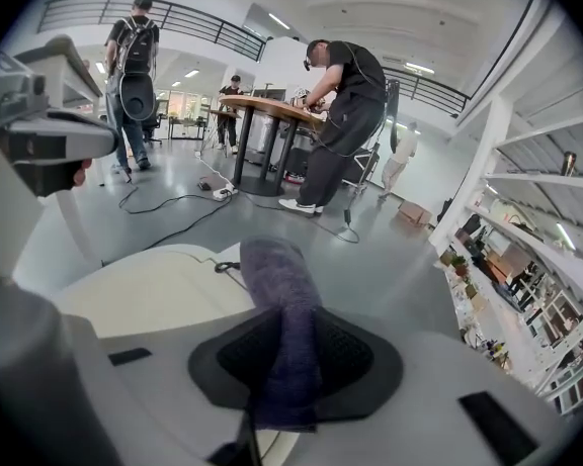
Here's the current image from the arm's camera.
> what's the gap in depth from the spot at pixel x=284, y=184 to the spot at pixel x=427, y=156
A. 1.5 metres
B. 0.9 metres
A.
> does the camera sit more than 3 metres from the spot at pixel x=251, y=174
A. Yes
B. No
B.
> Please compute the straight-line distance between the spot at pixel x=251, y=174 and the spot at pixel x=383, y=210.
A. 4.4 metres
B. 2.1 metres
B.
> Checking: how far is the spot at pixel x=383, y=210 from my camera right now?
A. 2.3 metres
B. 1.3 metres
A.
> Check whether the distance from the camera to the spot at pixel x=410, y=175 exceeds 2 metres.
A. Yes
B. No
A.
